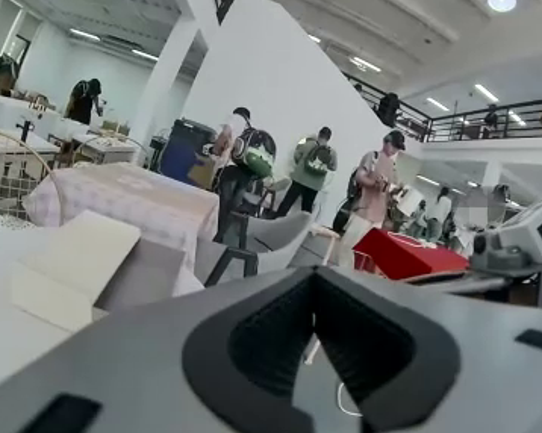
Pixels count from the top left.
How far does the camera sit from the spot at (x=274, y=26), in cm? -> 296.7 cm.
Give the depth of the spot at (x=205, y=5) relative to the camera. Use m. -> 2.215 m.
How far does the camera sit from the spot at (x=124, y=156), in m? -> 2.516 m.
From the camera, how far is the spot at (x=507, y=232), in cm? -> 12.9 cm.
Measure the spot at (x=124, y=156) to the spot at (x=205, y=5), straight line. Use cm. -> 222.3 cm.
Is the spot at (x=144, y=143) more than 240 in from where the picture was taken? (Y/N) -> N.
